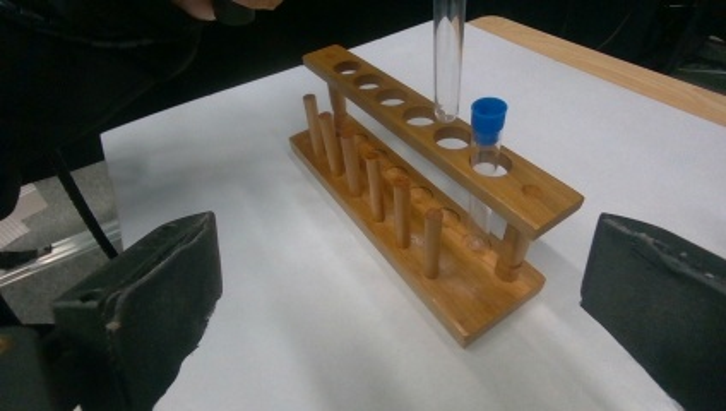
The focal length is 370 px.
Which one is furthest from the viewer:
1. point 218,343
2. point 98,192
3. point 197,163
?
point 98,192

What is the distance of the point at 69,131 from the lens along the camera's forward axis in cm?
27.3

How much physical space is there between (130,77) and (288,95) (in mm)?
203

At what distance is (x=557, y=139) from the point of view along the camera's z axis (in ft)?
1.136

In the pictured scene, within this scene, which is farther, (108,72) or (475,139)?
(108,72)

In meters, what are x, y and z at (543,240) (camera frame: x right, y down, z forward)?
(0.131, 0.026, 0.268)

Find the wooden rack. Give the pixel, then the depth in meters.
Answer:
[446,172], 0.210 meters

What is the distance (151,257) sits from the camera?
68 mm

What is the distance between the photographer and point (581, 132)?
350 mm

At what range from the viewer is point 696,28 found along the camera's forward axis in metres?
1.274

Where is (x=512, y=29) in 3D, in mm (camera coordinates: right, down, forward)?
(231, -269, 568)

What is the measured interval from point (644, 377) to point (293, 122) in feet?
1.163

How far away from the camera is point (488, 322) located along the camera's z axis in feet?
0.701

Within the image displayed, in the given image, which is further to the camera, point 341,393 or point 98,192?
point 98,192

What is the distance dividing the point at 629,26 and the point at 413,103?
1476 millimetres

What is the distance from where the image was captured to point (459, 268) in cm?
24.0

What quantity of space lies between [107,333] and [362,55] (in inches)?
19.69

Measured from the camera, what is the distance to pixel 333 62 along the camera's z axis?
11.83 inches
